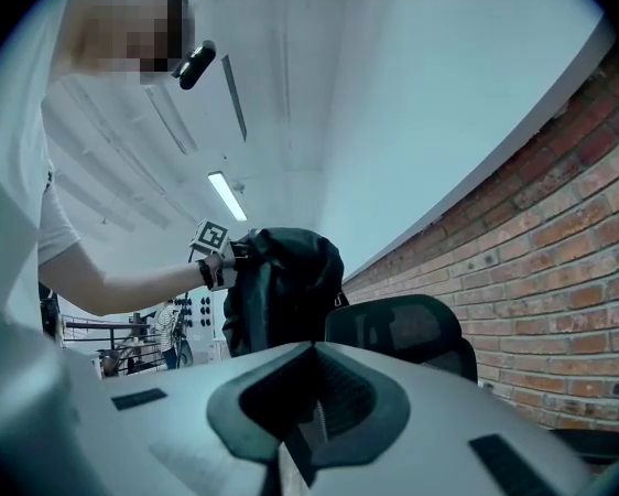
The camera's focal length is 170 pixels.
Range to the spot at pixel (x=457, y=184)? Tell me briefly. Approximately 14.8 in.
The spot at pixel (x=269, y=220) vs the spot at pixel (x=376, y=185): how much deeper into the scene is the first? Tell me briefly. Something like 115.4 in.
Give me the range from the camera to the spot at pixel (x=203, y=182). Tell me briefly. Around 103.5 in.
